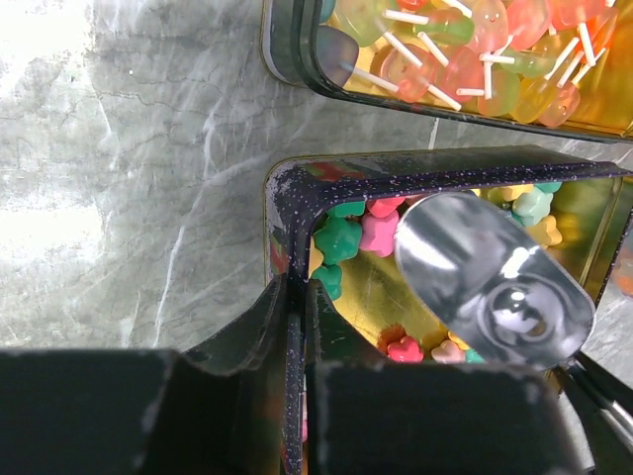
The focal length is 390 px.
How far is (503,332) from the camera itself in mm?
193

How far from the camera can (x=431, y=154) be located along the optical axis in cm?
17.8

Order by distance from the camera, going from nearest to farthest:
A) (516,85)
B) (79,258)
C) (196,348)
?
(196,348), (79,258), (516,85)

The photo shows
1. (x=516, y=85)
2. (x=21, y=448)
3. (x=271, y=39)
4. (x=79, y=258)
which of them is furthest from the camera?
(x=516, y=85)

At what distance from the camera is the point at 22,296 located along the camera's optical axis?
0.502ft

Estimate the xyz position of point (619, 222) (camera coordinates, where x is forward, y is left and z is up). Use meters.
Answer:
(0.188, -0.149, 0.009)

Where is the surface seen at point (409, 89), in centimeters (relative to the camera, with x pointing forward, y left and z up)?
(16.3, -4.0, 6.4)

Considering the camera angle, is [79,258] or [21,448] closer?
[21,448]

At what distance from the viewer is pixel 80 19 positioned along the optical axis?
0.410ft

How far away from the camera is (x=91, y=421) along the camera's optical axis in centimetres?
3.1

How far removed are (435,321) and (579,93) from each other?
0.481ft

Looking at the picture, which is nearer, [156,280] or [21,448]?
[21,448]

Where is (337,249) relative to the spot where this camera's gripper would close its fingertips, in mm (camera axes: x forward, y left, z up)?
(29, -16, 13)

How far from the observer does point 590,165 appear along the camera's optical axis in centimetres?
17.2

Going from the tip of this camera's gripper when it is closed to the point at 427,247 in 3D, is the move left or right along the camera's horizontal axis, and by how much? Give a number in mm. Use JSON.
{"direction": "right", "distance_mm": 59}

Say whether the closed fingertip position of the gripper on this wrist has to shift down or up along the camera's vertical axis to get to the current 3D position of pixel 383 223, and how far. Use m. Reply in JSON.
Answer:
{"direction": "up", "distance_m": 0.025}

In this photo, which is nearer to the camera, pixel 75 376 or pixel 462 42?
pixel 75 376

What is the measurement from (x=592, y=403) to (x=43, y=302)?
0.814ft

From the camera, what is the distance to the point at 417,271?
186mm

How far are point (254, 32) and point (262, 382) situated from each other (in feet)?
0.430

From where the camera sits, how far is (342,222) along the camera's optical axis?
0.178 m

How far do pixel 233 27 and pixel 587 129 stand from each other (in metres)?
0.170

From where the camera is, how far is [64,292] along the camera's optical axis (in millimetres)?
158

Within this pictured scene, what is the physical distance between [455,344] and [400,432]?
9.42 inches

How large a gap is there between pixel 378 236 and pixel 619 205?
0.119 metres

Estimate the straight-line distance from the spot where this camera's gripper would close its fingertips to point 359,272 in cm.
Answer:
6.4

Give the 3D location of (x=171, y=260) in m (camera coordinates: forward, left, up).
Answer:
(0.169, 0.063, -0.009)
